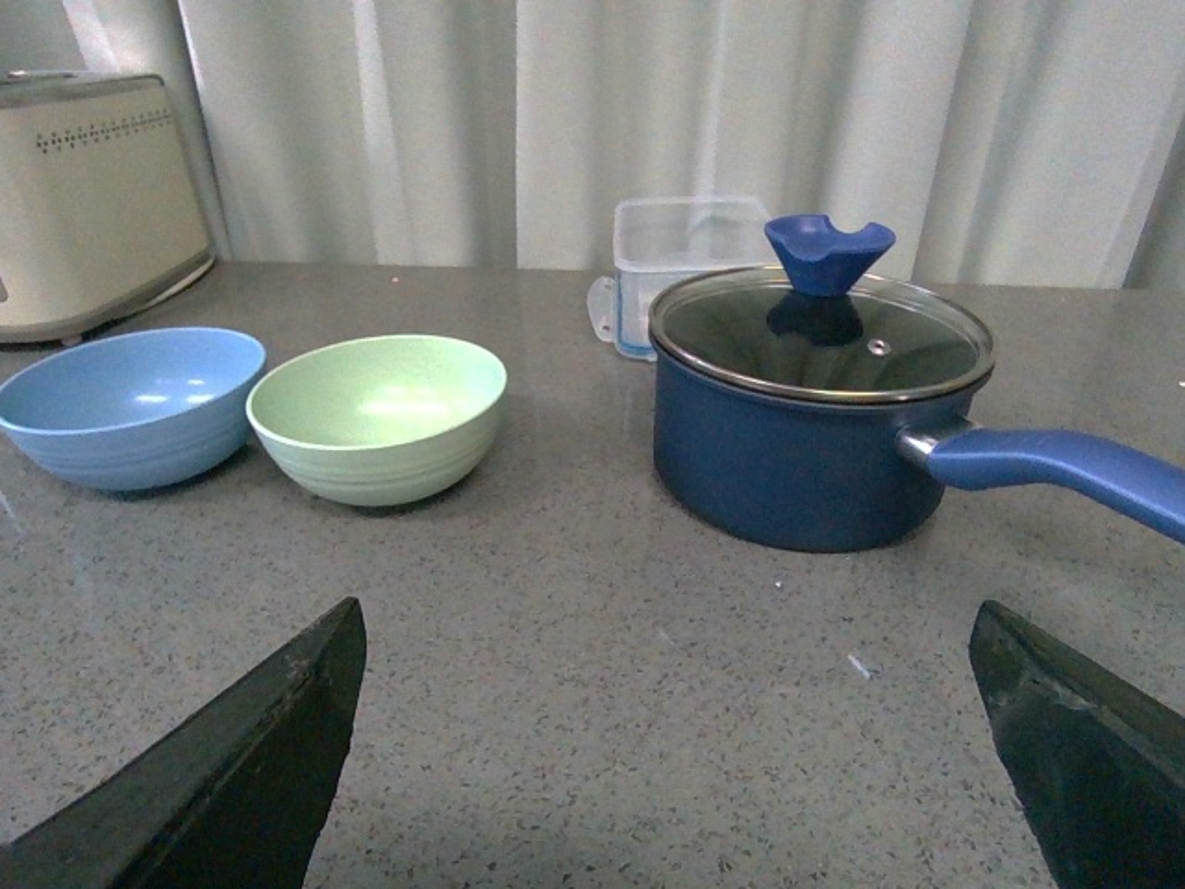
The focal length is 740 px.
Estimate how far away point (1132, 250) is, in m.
0.71
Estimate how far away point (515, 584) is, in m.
0.34
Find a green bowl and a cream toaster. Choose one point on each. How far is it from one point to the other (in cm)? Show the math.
Green bowl: pixel (380, 421), depth ≈ 44.8 cm
Cream toaster: pixel (104, 236), depth ≈ 59.8 cm
Gap in the image plane ≈ 31.4 cm
Depth gap = 59.8 - 44.8 = 15.0 cm
Straight-line distance = sqrt(gap in the image plane^2 + depth gap^2) = sqrt(31.4^2 + 15.0^2) = 34.8 cm
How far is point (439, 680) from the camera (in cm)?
29.2
